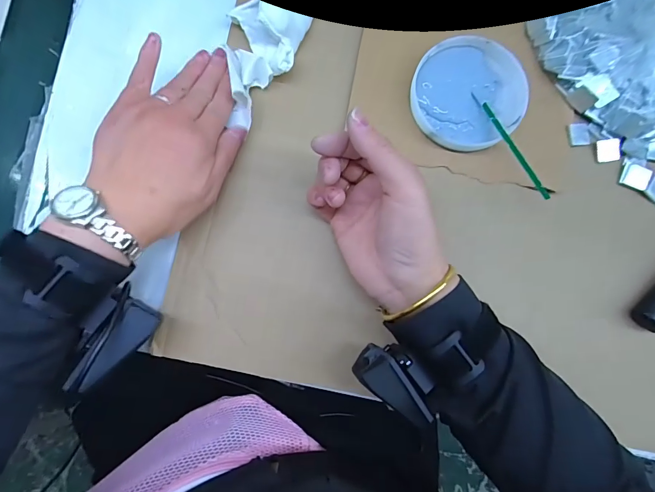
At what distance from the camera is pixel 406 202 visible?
0.246m

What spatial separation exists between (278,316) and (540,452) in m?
0.215

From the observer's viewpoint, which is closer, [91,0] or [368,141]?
[368,141]

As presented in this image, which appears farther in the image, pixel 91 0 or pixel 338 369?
pixel 91 0

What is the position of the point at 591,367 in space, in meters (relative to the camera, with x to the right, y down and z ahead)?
(0.381, 0.175, 0.547)

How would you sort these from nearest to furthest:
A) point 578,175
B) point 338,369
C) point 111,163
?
point 111,163 → point 338,369 → point 578,175

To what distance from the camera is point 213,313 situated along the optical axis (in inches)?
12.83

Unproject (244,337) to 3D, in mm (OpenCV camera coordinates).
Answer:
(-72, 79, 326)

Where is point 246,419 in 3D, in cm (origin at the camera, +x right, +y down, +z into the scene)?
(-8.1, 17.2, 37.4)

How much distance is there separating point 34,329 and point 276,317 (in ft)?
0.548

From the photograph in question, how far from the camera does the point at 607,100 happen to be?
0.334m

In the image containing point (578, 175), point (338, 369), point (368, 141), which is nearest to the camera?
point (368, 141)

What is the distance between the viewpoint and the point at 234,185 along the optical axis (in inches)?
13.51

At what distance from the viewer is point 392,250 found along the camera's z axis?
0.845 ft

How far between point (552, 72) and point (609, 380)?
41.5cm

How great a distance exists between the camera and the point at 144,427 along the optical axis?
19.21 inches

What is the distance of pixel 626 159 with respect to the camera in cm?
34.9

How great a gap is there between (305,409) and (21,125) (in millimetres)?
393

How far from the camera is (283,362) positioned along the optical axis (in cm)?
32.2

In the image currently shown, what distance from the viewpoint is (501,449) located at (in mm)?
260

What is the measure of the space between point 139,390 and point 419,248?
43.3 cm

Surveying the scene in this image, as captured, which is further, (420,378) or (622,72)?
(622,72)

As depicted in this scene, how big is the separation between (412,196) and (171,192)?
0.567 ft
